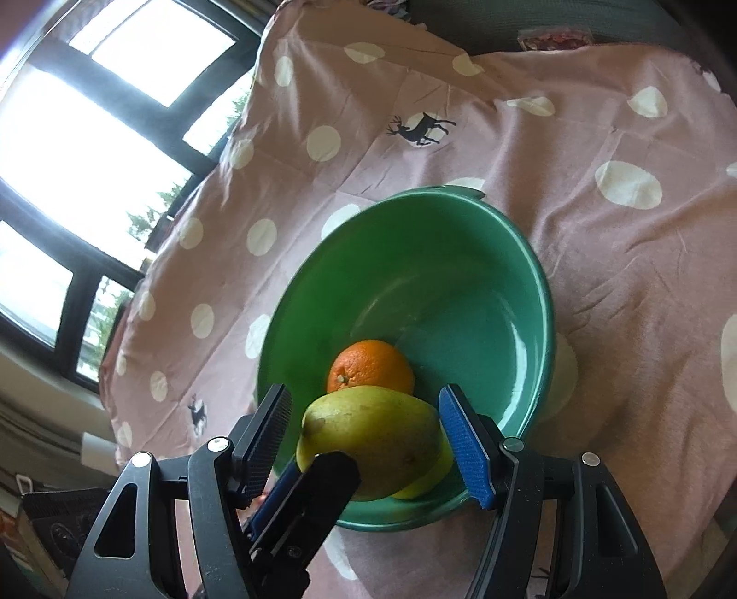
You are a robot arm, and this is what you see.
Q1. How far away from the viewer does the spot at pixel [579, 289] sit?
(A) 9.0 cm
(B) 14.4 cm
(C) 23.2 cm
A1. B

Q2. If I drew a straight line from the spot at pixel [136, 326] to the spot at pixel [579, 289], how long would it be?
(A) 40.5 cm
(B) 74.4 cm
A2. B

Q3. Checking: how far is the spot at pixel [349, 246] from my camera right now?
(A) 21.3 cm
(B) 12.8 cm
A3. A

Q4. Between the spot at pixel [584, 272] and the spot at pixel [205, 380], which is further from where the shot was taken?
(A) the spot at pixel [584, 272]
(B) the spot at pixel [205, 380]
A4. B

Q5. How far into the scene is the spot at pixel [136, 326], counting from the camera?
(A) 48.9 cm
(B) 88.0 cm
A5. A

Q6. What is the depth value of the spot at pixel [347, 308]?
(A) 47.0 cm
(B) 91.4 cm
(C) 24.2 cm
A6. C

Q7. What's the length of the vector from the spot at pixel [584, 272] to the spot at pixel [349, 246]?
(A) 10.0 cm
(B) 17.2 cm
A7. B

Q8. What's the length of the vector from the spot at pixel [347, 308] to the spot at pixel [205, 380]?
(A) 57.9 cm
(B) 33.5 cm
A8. B

